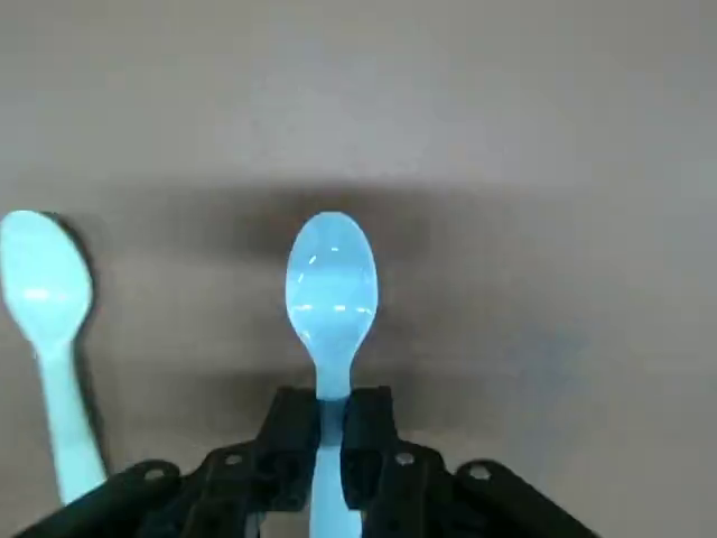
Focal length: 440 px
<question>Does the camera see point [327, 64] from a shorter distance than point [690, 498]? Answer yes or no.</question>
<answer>Yes.</answer>
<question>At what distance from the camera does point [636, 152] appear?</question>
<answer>It's 17.0 centimeters away.</answer>
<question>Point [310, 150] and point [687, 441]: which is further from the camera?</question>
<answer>Point [687, 441] is the more distant one.</answer>
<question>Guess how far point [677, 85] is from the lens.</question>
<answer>That's 16.6 centimeters.</answer>
